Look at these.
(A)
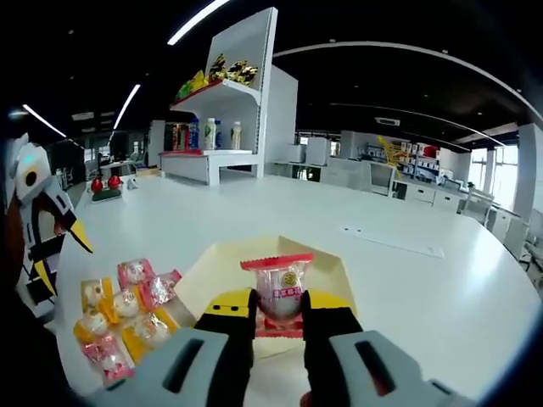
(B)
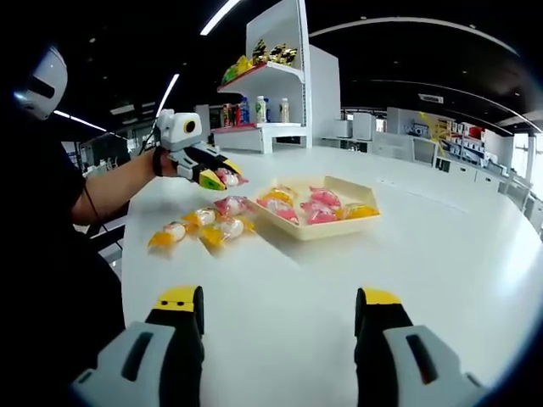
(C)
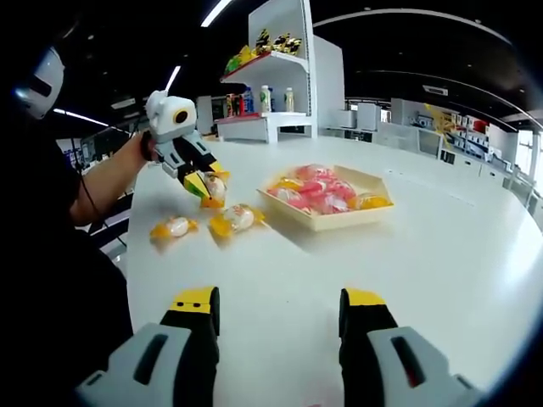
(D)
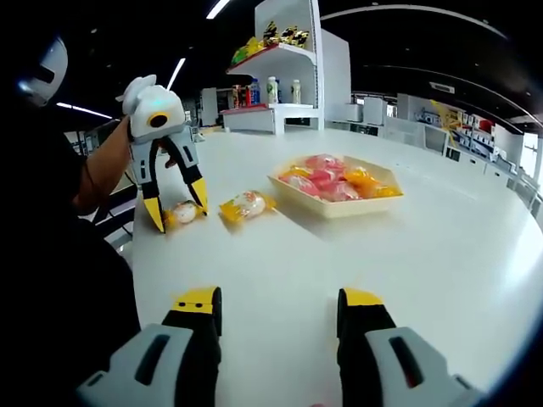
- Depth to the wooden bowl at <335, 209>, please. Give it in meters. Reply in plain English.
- About 0.191 metres.
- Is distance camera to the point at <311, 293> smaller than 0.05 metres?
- No.
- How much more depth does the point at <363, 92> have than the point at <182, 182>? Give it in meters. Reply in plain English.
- The point at <363, 92> is 3.764 metres farther back.
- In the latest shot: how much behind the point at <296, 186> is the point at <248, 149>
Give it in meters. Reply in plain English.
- I'd say 0.367 metres.
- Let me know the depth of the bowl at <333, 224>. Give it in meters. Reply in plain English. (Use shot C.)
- That's 0.195 metres.
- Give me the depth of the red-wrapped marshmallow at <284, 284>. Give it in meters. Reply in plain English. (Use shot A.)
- Its depth is about 0.102 metres.
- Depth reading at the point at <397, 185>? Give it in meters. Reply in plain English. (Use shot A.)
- I'd say 1.873 metres.
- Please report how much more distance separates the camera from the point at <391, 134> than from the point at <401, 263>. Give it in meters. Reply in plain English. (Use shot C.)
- By about 1.269 metres.
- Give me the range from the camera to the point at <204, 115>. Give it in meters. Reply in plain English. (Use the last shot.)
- The point at <204, 115> sits about 5.385 metres away.
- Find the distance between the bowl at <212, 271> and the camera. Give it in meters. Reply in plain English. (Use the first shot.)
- Roughly 0.221 metres.
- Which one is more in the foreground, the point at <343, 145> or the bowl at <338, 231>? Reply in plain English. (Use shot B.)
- The bowl at <338, 231>.
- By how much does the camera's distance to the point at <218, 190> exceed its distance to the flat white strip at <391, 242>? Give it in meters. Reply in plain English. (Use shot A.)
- Roughly 0.364 metres farther from the camera.
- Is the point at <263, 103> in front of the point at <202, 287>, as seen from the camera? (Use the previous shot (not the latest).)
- No.
